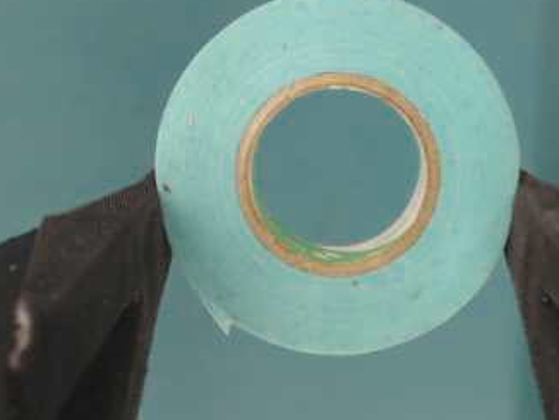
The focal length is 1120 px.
Could you check which is nearer to the camera, the point at (40, 342) or the tape at pixel (338, 172)?
Of the two, the point at (40, 342) and the tape at pixel (338, 172), the one nearest the camera is the point at (40, 342).
In this picture, how far from the camera is the point at (290, 175)?
In this image, the depth of the point at (290, 175) is roughly 0.327 m.
Give me the range from the camera to the point at (458, 261).
In this image, the depth of the point at (458, 261) is roughly 0.161 m.
